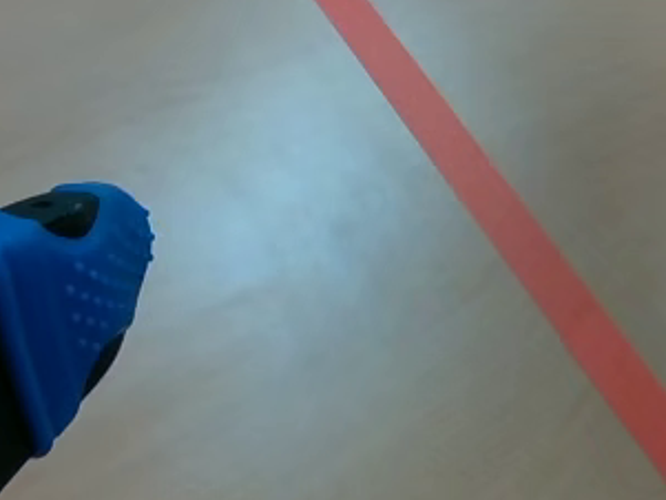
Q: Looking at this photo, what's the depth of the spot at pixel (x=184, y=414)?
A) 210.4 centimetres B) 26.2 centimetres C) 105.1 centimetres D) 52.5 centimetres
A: B
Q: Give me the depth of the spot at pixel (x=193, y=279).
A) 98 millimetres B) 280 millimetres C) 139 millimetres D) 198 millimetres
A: B
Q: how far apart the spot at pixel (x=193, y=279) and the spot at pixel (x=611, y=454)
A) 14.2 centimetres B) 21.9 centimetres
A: A
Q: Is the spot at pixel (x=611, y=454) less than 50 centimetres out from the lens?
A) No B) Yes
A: B
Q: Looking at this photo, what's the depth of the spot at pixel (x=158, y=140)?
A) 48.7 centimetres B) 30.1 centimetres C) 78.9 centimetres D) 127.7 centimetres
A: B
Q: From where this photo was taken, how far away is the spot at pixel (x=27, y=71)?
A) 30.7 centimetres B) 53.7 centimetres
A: A
